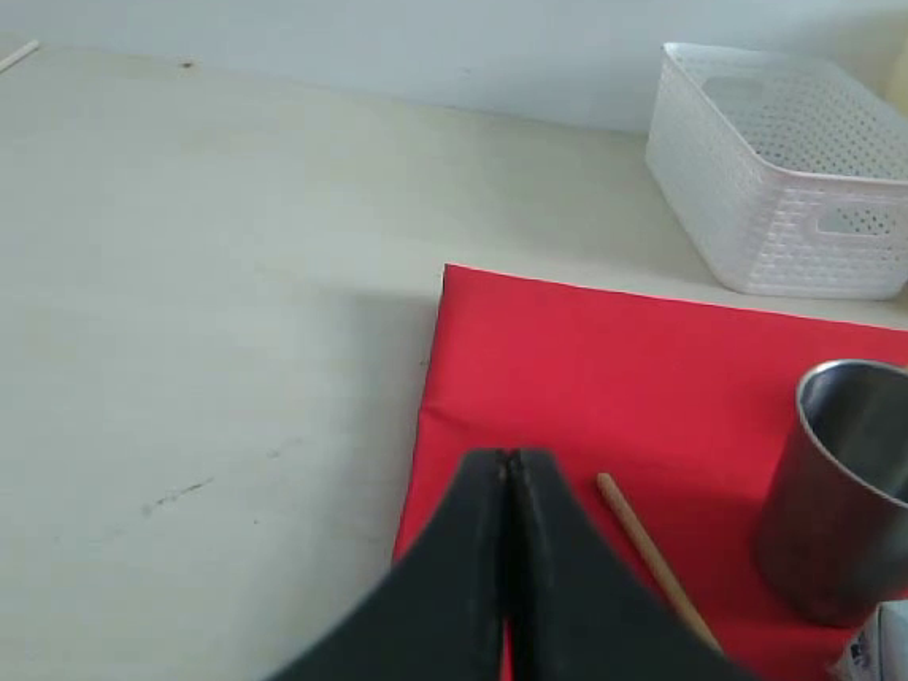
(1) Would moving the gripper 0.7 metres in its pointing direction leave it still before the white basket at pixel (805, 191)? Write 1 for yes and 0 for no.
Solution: 0
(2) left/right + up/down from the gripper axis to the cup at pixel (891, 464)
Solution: Right: 0.155 metres / down: 0.104 metres.
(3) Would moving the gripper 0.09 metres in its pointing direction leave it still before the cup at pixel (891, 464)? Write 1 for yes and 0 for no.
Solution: 1
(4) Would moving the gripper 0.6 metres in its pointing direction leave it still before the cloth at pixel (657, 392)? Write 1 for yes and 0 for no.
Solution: 0
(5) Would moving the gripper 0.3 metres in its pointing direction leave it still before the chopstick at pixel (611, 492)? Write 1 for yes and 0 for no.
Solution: 0
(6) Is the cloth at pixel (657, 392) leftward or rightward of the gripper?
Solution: Right.
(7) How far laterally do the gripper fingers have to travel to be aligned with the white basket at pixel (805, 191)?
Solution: Right: 0.167 metres.
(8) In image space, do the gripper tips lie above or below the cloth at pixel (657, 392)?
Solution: Below.
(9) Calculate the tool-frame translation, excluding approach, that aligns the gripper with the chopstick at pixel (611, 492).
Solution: Right: 0.044 metres / down: 0.124 metres.
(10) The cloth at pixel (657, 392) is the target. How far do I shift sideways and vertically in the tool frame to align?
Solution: Right: 0.074 metres / down: 0.109 metres.
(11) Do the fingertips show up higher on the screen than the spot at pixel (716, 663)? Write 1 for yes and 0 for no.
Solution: 1.
